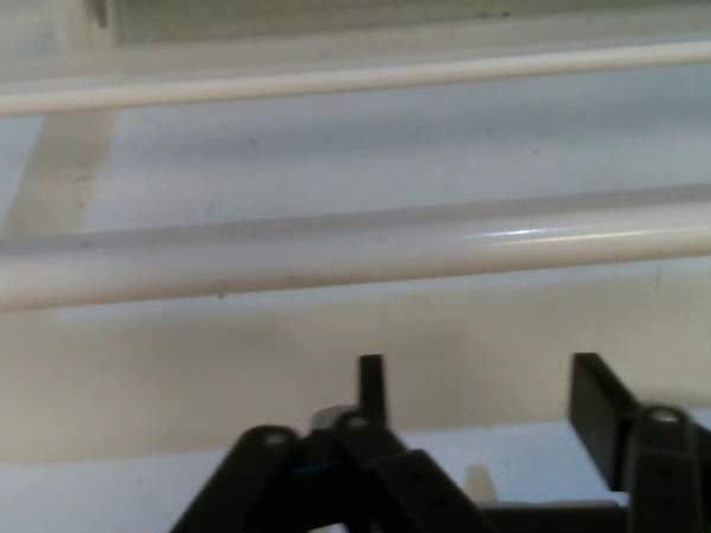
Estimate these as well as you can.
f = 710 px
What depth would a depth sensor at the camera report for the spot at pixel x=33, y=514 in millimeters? approx. 262 millimeters
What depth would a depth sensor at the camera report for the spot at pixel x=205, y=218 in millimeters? approx. 332 millimeters
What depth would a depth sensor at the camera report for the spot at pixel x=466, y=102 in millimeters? approx. 366 millimeters
